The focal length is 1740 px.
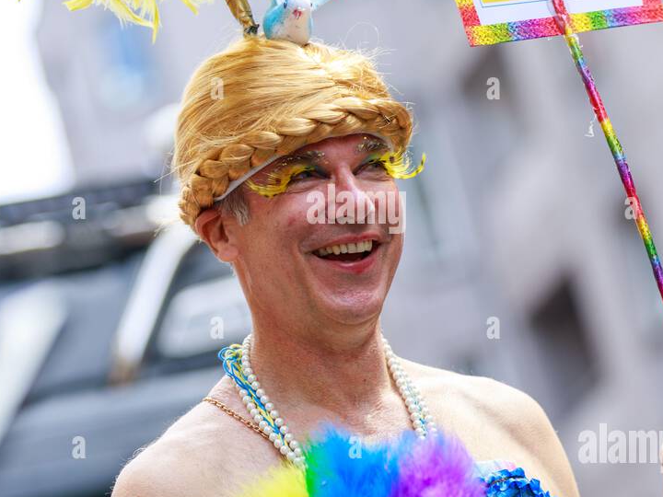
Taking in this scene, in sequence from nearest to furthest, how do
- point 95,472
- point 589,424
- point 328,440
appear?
point 328,440
point 95,472
point 589,424

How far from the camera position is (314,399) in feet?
8.45

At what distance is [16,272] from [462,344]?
1054cm

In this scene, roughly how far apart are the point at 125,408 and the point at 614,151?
14.9 feet

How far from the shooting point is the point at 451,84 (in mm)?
17551

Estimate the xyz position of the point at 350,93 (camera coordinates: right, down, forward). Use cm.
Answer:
(3, -23, 256)

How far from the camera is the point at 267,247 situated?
100 inches

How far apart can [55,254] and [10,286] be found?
25 centimetres

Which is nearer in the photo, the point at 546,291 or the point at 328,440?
the point at 328,440

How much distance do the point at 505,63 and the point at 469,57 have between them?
121cm

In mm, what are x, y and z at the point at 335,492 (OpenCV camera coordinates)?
(6, 332, 2363)

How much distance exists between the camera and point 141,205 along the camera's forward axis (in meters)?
7.87

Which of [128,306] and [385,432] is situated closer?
[385,432]

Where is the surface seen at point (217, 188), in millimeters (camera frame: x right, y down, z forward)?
(-167, -89, 2565)

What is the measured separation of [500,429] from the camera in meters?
2.70

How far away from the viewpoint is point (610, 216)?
14352 millimetres

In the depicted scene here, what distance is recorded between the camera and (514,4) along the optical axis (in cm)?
261

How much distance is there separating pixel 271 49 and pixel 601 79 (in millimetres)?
11510

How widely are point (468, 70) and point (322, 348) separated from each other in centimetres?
1486

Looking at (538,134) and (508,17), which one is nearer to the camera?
(508,17)

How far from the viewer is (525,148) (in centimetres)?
1612

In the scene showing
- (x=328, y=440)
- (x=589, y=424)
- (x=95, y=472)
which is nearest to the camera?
(x=328, y=440)

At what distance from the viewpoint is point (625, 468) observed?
557 inches
